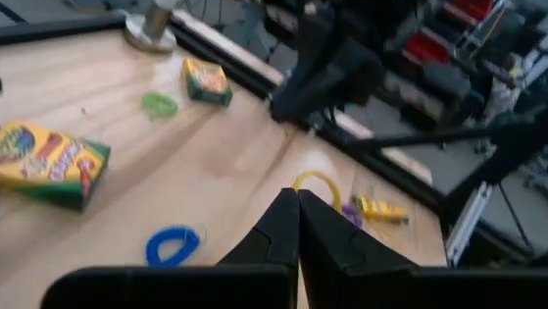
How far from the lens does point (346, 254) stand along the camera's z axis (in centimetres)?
6.3

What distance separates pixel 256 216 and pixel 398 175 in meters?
0.370

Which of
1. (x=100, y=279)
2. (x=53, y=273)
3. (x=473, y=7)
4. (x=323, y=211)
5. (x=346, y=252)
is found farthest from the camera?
(x=473, y=7)

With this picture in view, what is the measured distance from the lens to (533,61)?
338.0 centimetres

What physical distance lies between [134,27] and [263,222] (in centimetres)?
61.3

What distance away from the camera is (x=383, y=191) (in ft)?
1.991

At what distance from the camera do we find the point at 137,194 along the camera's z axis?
0.347 metres

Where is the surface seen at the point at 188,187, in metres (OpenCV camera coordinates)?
(-0.105, 0.041, 0.388)

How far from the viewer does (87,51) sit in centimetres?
49.7

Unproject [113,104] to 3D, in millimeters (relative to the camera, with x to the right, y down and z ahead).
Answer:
(-224, -69, 434)

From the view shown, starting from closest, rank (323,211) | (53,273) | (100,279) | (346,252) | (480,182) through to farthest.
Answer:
(100,279)
(346,252)
(323,211)
(53,273)
(480,182)

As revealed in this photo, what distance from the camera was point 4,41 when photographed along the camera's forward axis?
0.414 m

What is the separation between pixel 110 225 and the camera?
0.306 meters

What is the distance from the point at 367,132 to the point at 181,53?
0.453 m

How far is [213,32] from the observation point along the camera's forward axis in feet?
2.553

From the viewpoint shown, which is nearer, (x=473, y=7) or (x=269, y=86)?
(x=269, y=86)

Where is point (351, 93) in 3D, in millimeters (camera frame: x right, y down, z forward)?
(60, -47, 247)

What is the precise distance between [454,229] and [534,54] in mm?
3840

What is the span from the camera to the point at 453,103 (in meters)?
0.215

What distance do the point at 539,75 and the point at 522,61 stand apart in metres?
0.567

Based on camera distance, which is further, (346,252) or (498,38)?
(498,38)

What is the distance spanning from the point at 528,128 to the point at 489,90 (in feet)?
11.910

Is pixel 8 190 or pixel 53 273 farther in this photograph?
pixel 8 190
